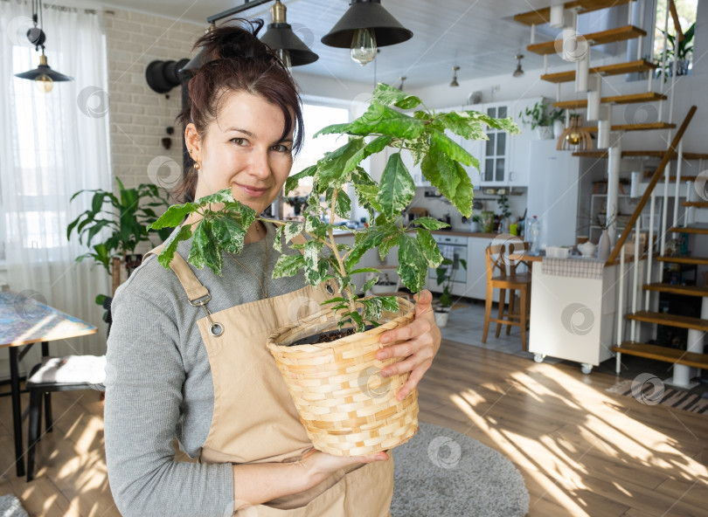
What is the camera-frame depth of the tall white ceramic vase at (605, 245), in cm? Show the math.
Opposite edges: (605, 229), (603, 262)
True size across the view ≈ 26.2 cm
Size in pixels = √((605 − 603)² + (262 − 229)²) = 33 px
Focal length ≈ 580 px
Depth = focal length × true size / size in pixels = 580 × 26.2 / 33 = 460.5 cm
